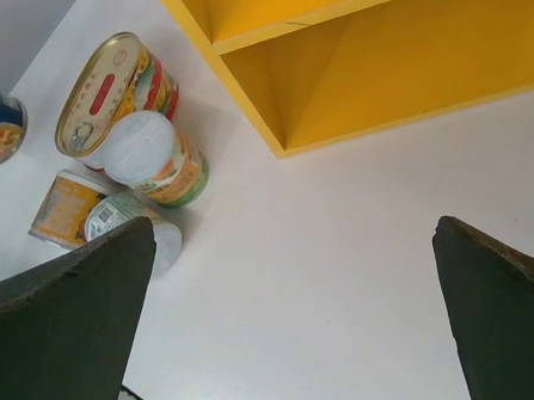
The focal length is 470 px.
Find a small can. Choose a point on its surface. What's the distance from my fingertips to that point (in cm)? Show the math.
Where the fingertips would meet: at (293, 225), depth ≈ 14.9 cm
Small can: at (73, 196), depth ≈ 47.0 cm
Ahead = object depth - fingertip depth = 47.0 - 14.9 = 32.1 cm
Right of the fingertips ≈ -22.7 cm
Down from the fingertips ≈ 0.7 cm
Straight-line distance = √(ahead² + right² + down²) = √(32.1² + (-22.7)² + 0.7²) = 39.3 cm
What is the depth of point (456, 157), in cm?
44.5
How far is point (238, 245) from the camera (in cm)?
46.8
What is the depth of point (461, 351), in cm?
12.6
